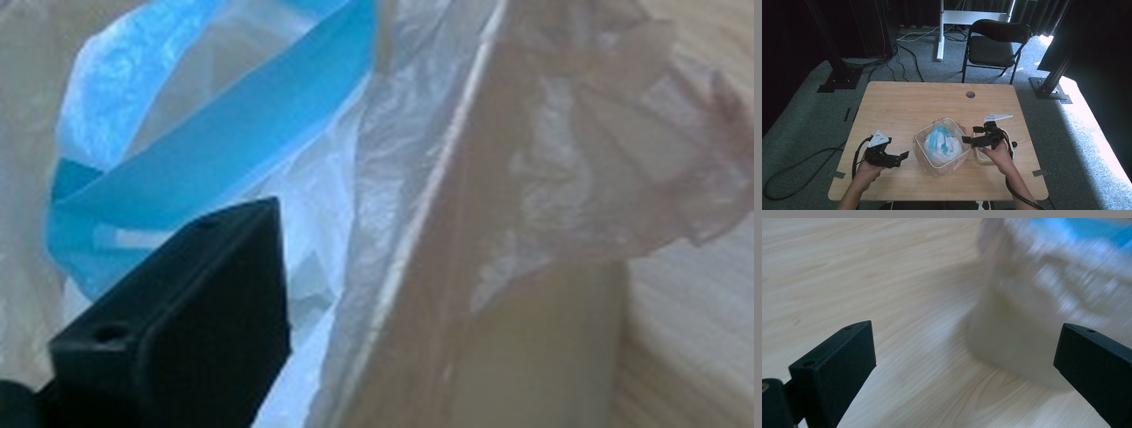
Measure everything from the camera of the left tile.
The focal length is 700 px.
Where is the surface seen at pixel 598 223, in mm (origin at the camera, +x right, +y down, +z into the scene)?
(40, 2, 122)

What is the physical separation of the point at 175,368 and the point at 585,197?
0.075 meters

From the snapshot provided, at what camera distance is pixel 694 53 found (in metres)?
0.276

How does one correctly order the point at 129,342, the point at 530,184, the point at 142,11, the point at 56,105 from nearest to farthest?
1. the point at 129,342
2. the point at 530,184
3. the point at 142,11
4. the point at 56,105

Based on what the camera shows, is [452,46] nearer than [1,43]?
Yes

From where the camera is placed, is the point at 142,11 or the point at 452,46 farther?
the point at 142,11

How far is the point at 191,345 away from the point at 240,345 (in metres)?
0.012

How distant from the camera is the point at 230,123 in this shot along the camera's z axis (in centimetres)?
16.9

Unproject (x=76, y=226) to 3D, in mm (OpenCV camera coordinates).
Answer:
(-74, 3, 188)

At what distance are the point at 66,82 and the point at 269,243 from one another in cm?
14.6

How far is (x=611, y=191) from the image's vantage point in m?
0.121

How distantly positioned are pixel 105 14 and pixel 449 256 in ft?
0.507

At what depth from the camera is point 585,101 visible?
121 mm

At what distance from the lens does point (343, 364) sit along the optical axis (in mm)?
97

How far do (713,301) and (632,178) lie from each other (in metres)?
0.116

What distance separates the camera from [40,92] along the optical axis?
0.694ft

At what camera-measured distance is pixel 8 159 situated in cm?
20.4

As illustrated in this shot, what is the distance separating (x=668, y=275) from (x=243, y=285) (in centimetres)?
18.1

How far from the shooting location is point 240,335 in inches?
3.40

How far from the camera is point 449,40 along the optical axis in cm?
12.5

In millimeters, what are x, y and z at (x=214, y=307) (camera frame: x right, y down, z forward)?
(-17, 10, 80)

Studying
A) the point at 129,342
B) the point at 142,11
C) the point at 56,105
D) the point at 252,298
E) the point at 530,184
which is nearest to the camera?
the point at 129,342
